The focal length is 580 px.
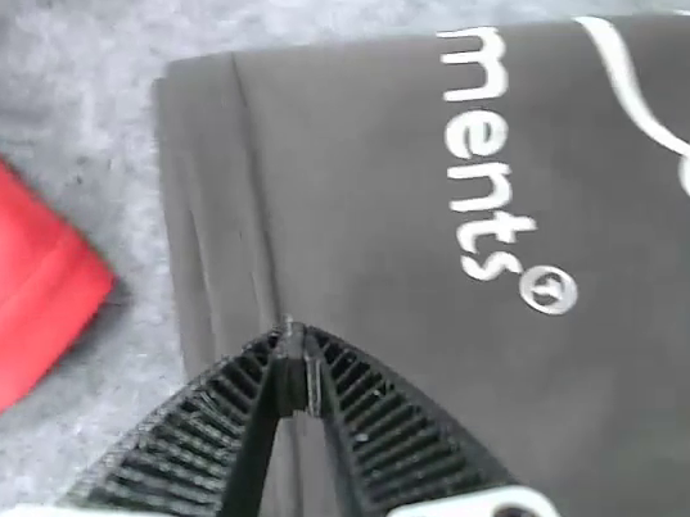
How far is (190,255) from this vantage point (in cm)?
16.3

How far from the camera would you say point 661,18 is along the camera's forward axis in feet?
0.55

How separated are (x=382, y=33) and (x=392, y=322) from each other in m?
0.08

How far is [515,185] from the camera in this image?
163mm

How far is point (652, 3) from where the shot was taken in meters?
0.17

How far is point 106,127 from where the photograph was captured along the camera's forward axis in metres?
0.16

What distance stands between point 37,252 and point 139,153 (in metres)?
0.04

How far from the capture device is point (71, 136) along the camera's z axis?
16.3 centimetres

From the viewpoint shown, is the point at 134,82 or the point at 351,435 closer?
the point at 351,435

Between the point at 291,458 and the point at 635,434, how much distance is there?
0.306 ft

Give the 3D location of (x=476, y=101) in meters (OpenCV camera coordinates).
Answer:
(0.037, -0.044, 0.163)

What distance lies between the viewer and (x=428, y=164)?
163 millimetres

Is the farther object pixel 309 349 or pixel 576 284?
pixel 576 284

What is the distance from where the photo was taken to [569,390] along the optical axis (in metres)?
0.16

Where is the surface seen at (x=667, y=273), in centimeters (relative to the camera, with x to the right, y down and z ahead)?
(9.0, 0.4, 16.2)

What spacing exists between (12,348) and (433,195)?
114mm

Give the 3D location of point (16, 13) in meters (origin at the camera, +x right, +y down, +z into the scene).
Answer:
(-0.093, -0.070, 0.165)

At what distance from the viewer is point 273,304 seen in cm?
16.0

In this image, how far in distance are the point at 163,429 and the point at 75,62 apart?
0.391 feet

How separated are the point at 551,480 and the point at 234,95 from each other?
0.447 feet
